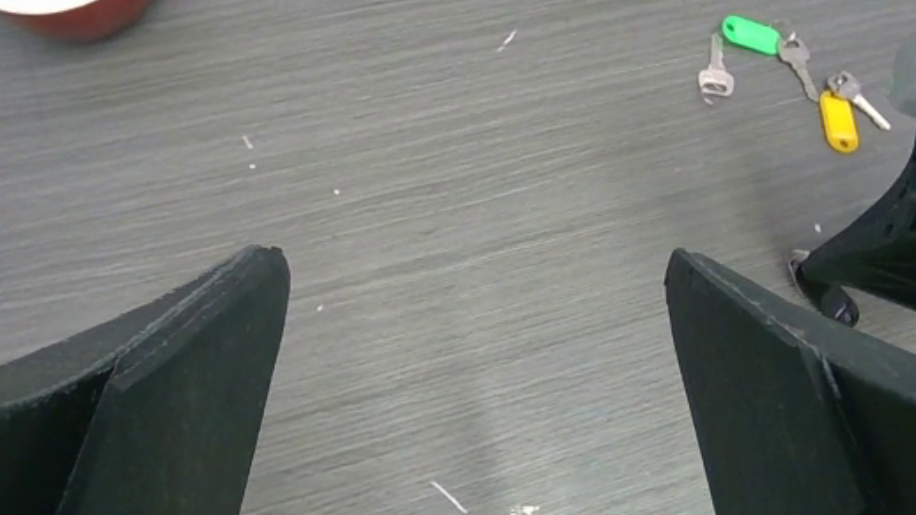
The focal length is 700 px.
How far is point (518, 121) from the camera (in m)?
0.458
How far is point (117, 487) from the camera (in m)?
0.081
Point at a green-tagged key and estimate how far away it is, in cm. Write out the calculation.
Location: (757, 36)
Edges: (721, 26), (779, 43)
Size in pixels = √((779 - 721)² + (43 - 26)²) = 60 px
Real size ≈ 4.3 cm
Distance = focal length × real size / size in pixels = 700 × 4.3 / 60 = 50.2 cm
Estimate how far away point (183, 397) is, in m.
0.098
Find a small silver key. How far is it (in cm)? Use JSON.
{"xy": [842, 84], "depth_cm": 49.0}
